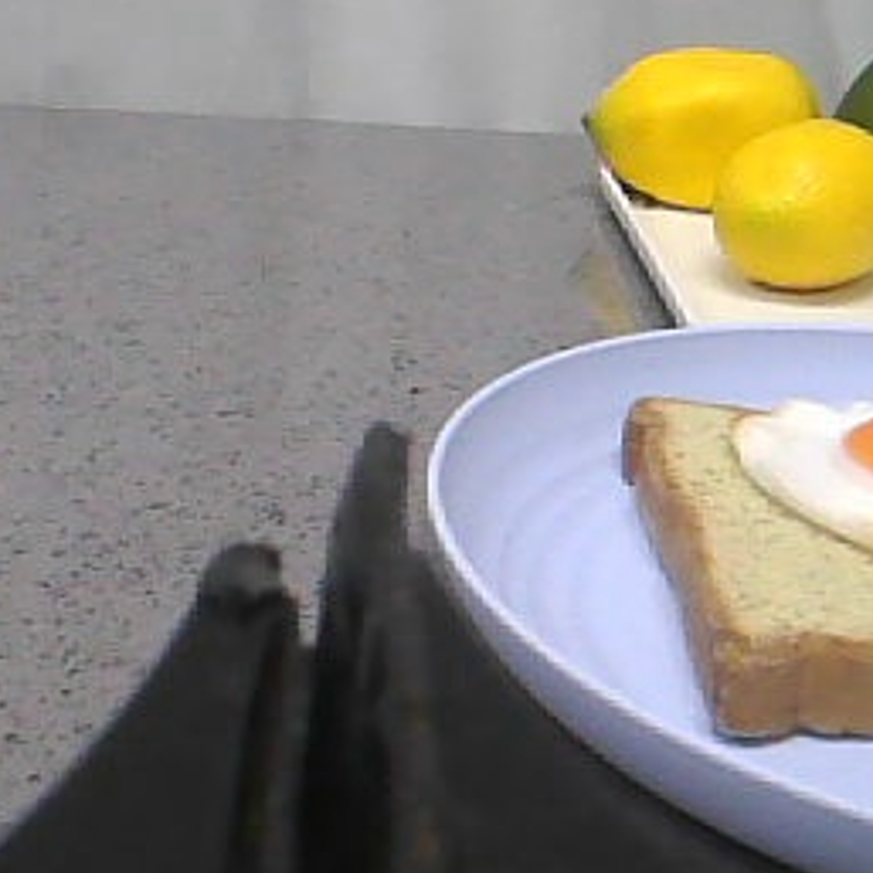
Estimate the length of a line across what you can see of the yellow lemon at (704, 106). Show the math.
Actual size ≈ 7.3 cm
Edge pixels: (618, 179), (766, 54)
Size in pixels = √((766 - 618)² + (179 - 54)²) = 194 px
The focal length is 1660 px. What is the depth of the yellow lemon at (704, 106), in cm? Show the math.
Depth = focal length · actual size / size in pixels = 1660 · 7.3 / 194 = 62.5 cm
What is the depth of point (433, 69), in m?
0.790
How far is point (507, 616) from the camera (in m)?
0.295
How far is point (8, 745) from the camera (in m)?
0.294
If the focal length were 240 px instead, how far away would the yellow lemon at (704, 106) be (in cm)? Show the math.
Depth = focal length · actual size / size in pixels = 240 · 7.3 / 194 = 9.0 cm
